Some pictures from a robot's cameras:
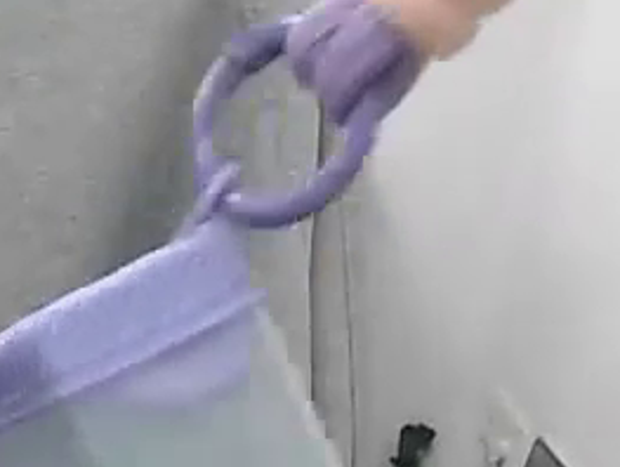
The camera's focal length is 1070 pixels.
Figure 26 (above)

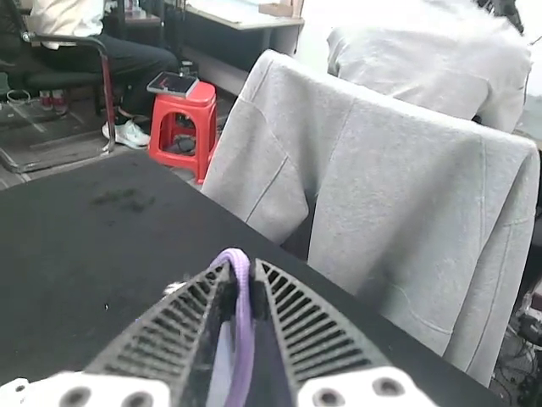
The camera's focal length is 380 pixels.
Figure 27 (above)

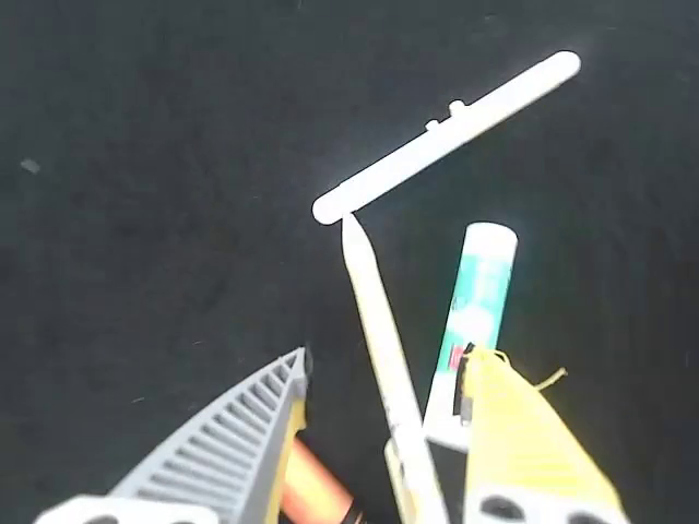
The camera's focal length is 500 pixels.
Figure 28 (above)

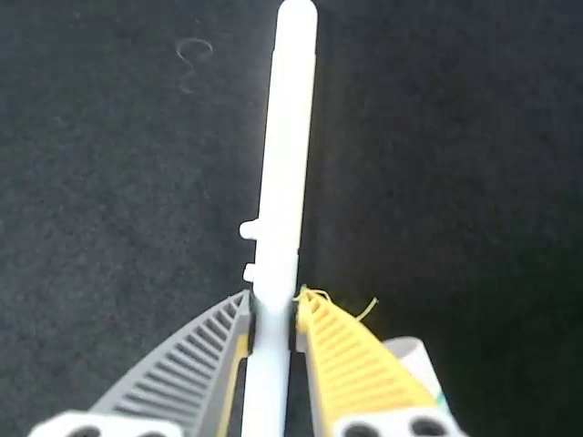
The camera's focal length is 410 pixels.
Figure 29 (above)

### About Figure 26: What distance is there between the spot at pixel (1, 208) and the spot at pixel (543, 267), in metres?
1.34 m

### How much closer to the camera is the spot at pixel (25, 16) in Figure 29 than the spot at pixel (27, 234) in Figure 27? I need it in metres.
0.40 m

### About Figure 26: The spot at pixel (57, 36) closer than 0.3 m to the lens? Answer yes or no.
no

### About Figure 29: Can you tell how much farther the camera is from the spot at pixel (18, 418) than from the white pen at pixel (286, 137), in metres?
0.06 m

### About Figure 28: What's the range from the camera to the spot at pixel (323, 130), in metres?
0.21 m

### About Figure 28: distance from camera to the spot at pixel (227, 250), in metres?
0.19 m

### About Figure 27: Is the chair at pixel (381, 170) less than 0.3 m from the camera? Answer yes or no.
no

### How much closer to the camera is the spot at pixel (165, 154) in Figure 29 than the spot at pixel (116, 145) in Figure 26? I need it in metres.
0.40 m

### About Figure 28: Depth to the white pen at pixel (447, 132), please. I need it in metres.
0.21 m

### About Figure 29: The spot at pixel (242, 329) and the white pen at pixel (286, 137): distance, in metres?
0.07 m

